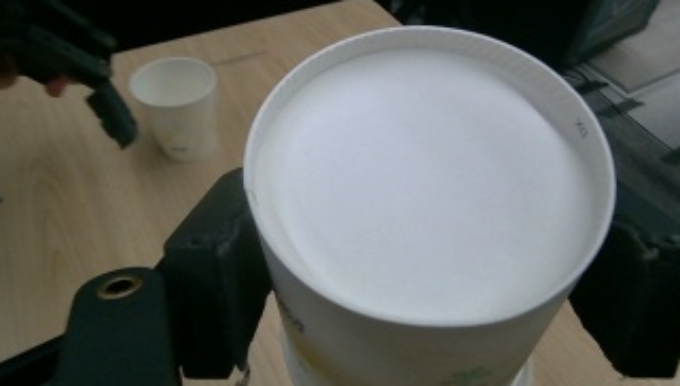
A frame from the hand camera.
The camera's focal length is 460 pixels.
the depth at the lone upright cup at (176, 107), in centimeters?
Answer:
It's roughly 40.3 centimeters from the lens.
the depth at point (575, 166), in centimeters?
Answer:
It's roughly 7.5 centimeters from the lens.
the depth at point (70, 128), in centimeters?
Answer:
It's roughly 48.9 centimeters from the lens.
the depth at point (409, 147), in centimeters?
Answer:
It's roughly 7.9 centimeters from the lens.
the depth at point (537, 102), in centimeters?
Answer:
It's roughly 8.1 centimeters from the lens.
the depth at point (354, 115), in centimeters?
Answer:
It's roughly 8.3 centimeters from the lens.
